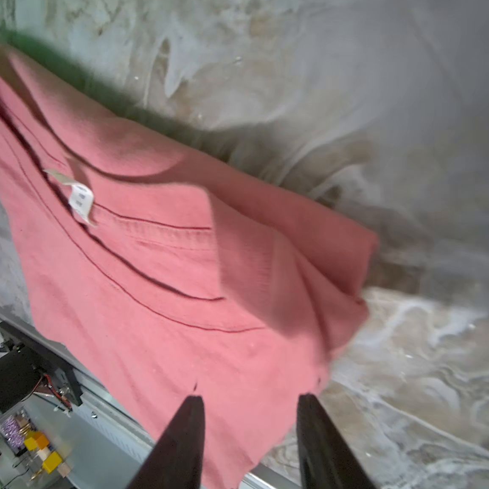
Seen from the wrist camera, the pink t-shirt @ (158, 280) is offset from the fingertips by 0.052m to the left.
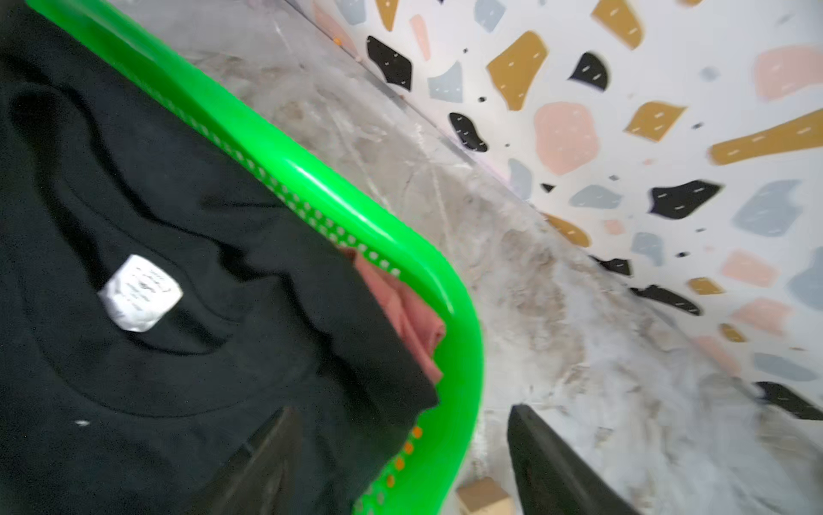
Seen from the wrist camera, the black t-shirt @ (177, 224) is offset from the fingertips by 0.111m to the left.
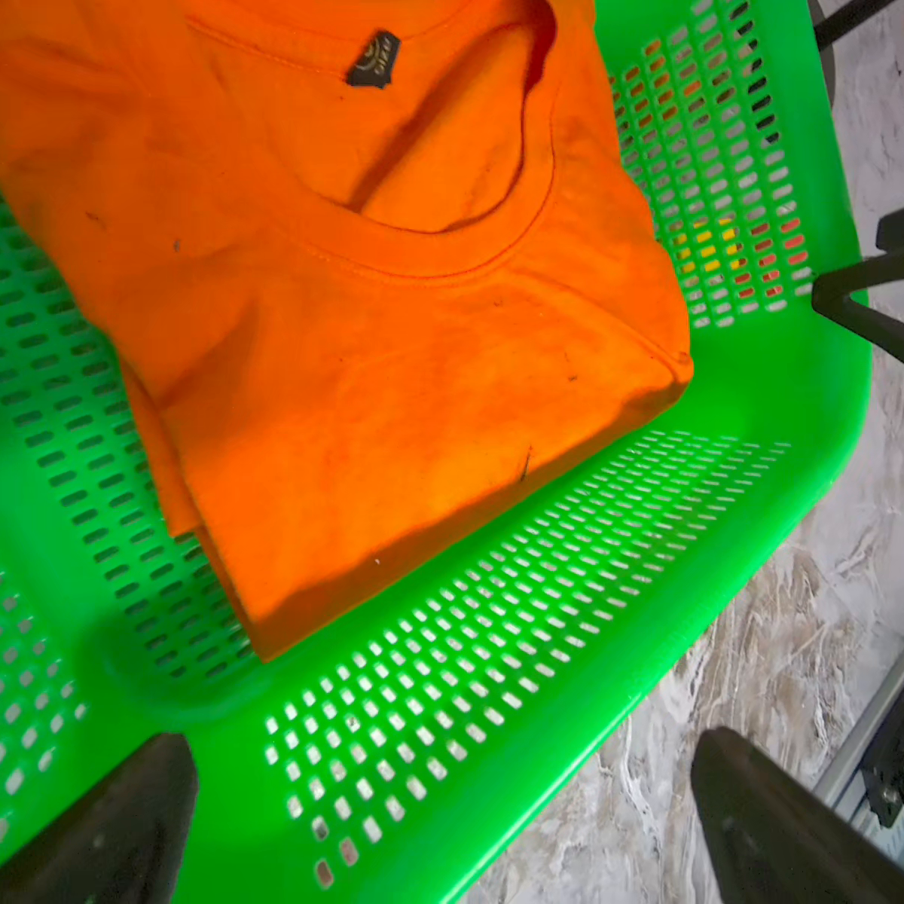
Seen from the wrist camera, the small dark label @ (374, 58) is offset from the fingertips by 0.027m to the left.
